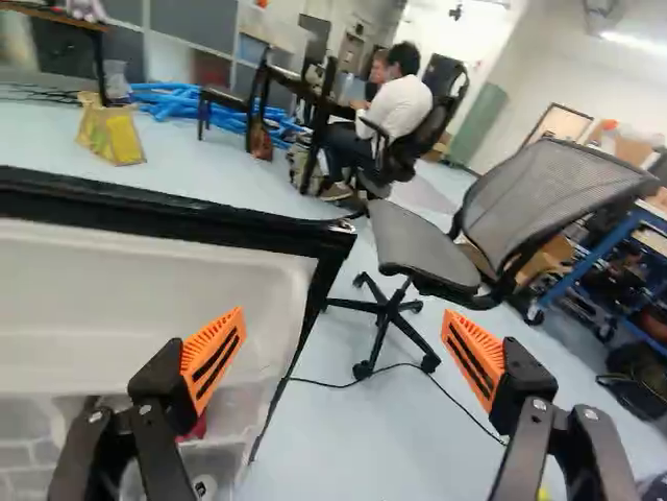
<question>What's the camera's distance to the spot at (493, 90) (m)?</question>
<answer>Measured from the camera, the spot at (493, 90) is 5.15 m away.</answer>
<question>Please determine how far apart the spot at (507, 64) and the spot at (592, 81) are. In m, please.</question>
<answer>A straight line from the spot at (507, 64) to the spot at (592, 81) would be 1.57 m long.</answer>
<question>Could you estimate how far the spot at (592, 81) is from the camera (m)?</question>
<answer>The camera sees the spot at (592, 81) at a depth of 4.26 m.</answer>
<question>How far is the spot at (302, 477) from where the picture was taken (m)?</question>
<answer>The camera's distance to the spot at (302, 477) comes out to 0.73 m.</answer>
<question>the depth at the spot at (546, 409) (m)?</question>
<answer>The spot at (546, 409) appears at a camera distance of 0.10 m.</answer>
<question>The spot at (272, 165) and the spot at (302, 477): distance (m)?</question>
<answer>The Euclidean distance from the spot at (272, 165) to the spot at (302, 477) measures 2.54 m.</answer>
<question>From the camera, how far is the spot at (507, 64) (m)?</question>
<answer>The distance between the lens and the spot at (507, 64) is 4.99 m.</answer>
